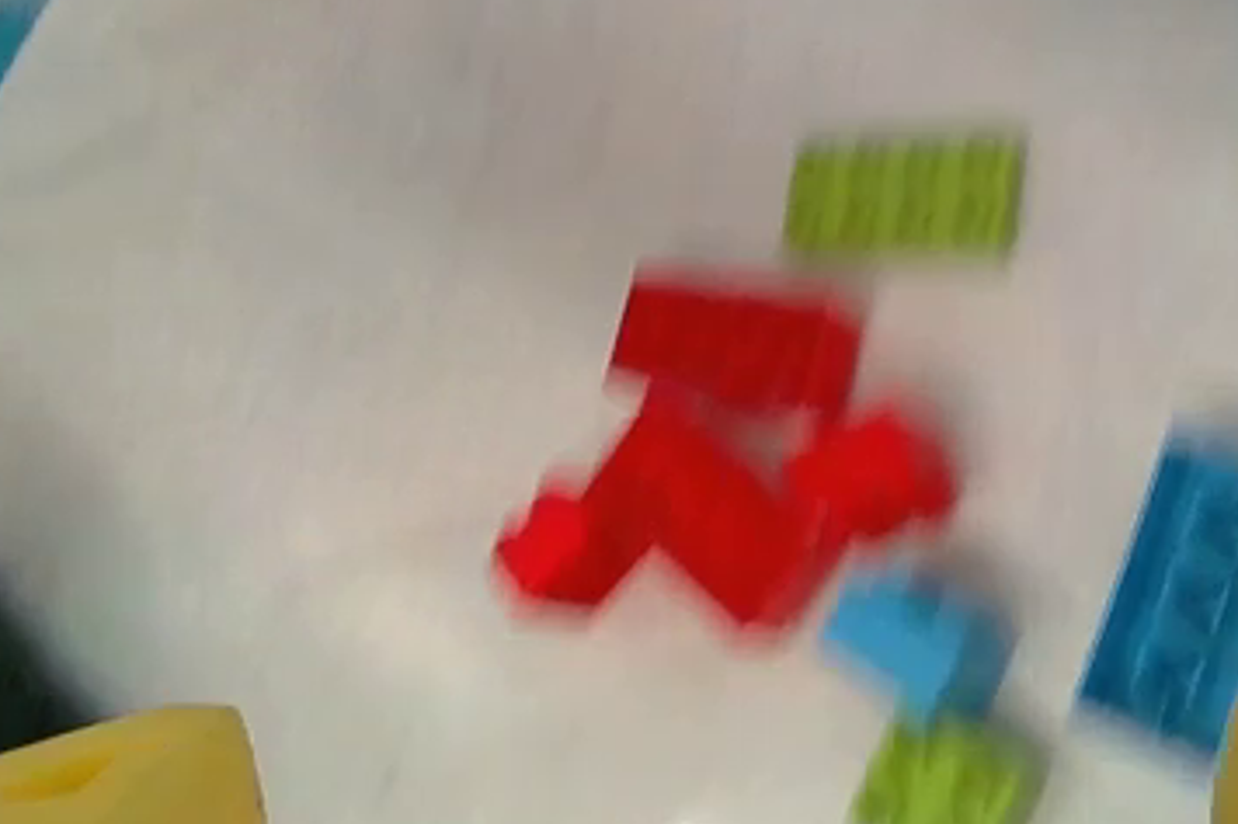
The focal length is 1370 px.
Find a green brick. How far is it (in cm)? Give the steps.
Pixel: (891, 196)
Endpoints: (902, 135), (905, 253)
Apparent size = √((905 - 902)² + (253 - 135)²) = 118 px
Physical size ≈ 3.2 cm
Depth = focal length · physical size / apparent size = 1370 · 3.2 / 118 = 37.2 cm
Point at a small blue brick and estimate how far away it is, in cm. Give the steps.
Pixel: (902, 624)
Endpoints: (840, 598), (994, 694)
Apparent size = √((994 - 840)² + (694 - 598)²) = 181 px
Physical size ≈ 4.2 cm
Depth = focal length · physical size / apparent size = 1370 · 4.2 / 181 = 31.8 cm
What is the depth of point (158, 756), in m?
0.081
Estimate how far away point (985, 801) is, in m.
0.292
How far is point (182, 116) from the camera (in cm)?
55.8
